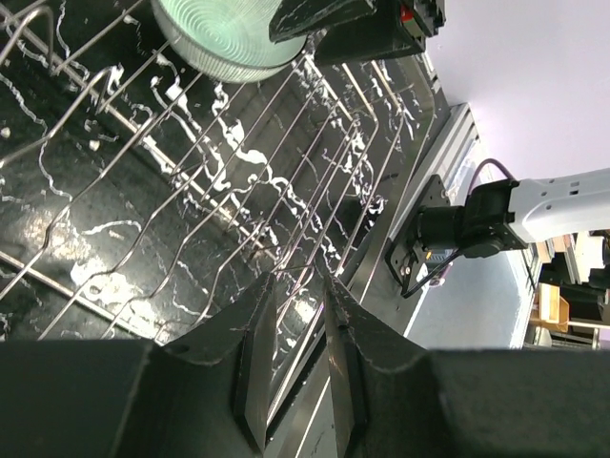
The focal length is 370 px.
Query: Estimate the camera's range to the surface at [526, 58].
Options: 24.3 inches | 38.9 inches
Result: 24.3 inches
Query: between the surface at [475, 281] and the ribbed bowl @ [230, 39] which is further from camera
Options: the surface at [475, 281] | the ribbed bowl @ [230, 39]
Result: the surface at [475, 281]
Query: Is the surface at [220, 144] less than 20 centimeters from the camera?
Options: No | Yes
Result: No
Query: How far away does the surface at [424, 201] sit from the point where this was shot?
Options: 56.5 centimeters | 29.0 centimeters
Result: 56.5 centimeters
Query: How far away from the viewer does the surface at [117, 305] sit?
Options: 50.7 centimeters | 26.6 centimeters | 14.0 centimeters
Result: 26.6 centimeters
